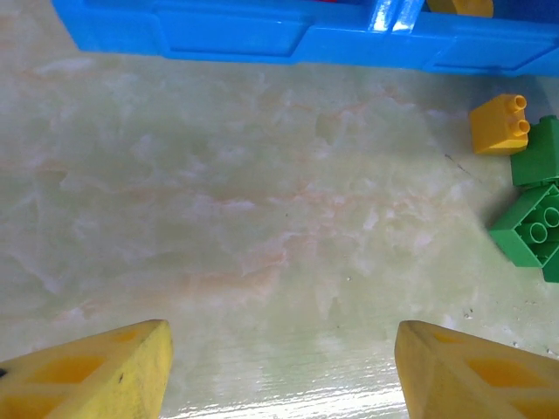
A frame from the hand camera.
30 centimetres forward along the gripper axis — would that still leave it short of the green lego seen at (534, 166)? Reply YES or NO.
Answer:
NO
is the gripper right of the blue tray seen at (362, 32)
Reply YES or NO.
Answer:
NO
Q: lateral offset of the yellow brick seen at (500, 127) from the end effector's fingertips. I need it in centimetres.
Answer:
Right by 13.9 centimetres
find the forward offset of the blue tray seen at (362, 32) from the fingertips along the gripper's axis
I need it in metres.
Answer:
0.124 metres
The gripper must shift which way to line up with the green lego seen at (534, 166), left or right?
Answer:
Right
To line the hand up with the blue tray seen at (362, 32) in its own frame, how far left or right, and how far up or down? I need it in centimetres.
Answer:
Right by 3.8 centimetres, then up by 6.6 centimetres
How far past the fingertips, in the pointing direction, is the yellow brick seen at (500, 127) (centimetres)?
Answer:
15.2 centimetres
